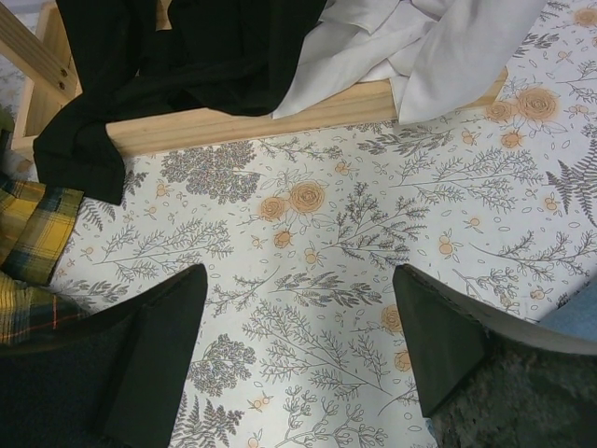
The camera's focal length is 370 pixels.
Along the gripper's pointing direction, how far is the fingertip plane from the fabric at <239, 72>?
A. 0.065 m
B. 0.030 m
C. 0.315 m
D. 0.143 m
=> C
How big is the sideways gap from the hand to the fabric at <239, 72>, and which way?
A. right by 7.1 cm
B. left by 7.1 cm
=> B
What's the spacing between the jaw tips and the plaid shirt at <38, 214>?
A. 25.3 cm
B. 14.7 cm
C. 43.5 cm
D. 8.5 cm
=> C
